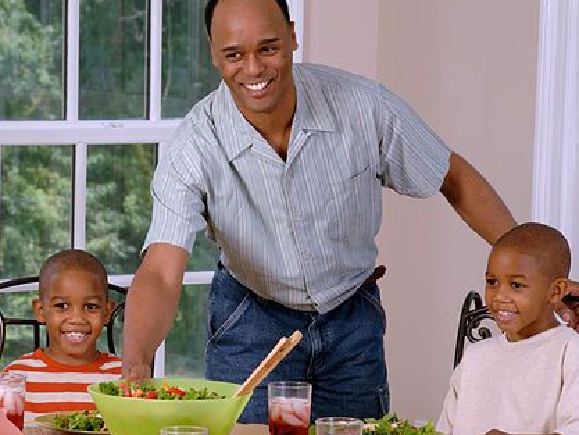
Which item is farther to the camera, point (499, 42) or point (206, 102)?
point (499, 42)

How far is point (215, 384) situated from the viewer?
465 centimetres

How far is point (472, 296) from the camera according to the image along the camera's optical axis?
621 cm

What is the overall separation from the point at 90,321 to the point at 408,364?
6.94 feet

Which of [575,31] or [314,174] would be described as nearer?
[314,174]

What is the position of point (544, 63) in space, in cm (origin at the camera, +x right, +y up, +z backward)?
(69, 42, -689)

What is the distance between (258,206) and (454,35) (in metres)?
2.17

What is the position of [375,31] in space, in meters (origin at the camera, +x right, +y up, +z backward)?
(0.27, 0.59, -7.99)

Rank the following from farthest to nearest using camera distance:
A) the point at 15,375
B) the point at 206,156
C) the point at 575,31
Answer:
the point at 575,31 → the point at 206,156 → the point at 15,375

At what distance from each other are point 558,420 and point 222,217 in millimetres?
874

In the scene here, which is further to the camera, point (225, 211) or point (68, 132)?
point (68, 132)

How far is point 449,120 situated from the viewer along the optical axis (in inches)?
296

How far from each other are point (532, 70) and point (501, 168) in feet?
1.08

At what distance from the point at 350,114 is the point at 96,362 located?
2.95 feet

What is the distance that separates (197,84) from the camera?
24.9 feet

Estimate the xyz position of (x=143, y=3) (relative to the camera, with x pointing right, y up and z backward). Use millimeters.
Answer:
(-425, 624, -7385)

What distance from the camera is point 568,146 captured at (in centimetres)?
686

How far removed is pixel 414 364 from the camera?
7.79 metres

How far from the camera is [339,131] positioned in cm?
550

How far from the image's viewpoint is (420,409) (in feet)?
25.4

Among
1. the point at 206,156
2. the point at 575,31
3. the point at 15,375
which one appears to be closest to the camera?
the point at 15,375

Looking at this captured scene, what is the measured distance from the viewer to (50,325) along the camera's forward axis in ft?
19.5

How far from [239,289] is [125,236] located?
1898 millimetres
